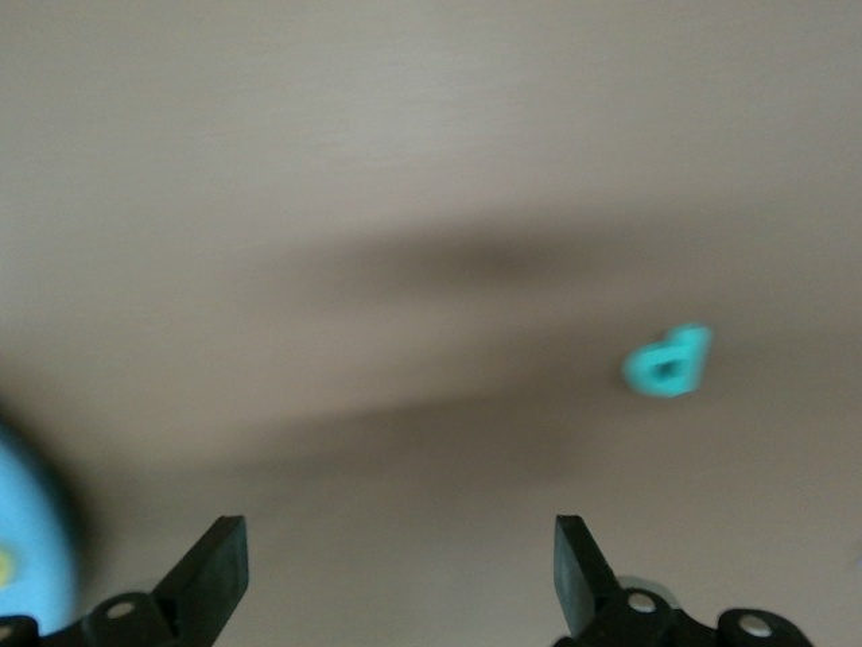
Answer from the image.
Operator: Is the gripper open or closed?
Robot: Open
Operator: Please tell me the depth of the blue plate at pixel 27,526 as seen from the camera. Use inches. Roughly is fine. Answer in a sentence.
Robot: The z-distance from the camera to the blue plate at pixel 27,526 is 9 inches.
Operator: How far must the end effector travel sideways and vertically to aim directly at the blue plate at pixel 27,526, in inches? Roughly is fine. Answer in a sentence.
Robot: Before approaching the blue plate at pixel 27,526, the arm must first move 7 inches to the left and 1 inch down.
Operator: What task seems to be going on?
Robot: The gripper seems to be moving over a pale surface, perhaps to pick up a small item.
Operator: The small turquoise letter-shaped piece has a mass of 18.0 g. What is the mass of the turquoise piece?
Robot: The turquoise piece has a mass of 18.0 g.
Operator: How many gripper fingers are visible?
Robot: Two
